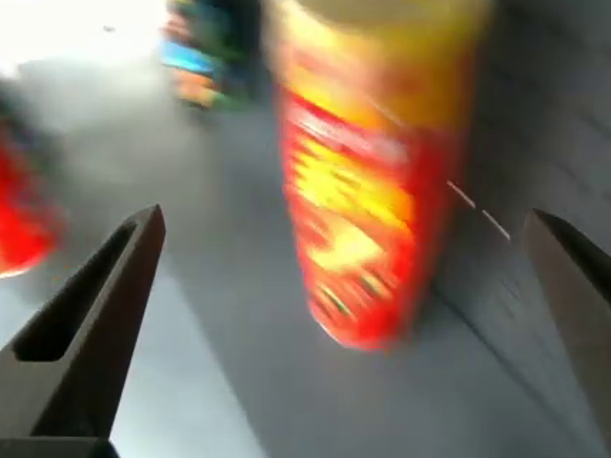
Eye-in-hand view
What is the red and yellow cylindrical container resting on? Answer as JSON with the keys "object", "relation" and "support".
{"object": "red and yellow cylindrical container", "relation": "on", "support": "grey surface"}

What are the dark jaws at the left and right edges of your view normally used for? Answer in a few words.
Gripping and holding objects

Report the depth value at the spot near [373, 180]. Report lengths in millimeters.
Somewhere near 196 mm.

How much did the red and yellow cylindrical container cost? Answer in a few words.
Can't tell from the photo

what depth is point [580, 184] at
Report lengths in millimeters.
That's 206 mm.

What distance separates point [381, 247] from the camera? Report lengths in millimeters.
Depth: 226 mm.

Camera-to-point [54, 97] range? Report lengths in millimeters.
I'd say 524 mm.

